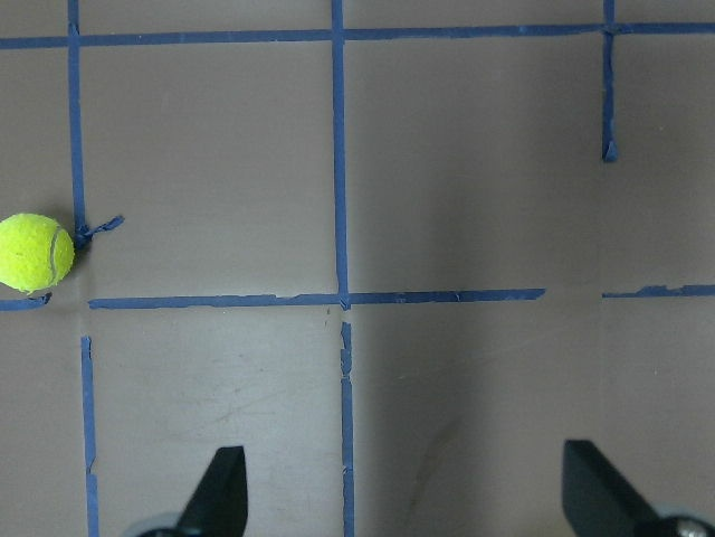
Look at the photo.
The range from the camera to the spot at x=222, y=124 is 0.471 metres.
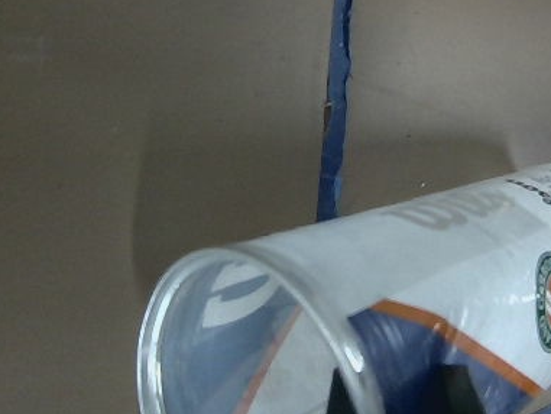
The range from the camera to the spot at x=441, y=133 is 0.271 metres.
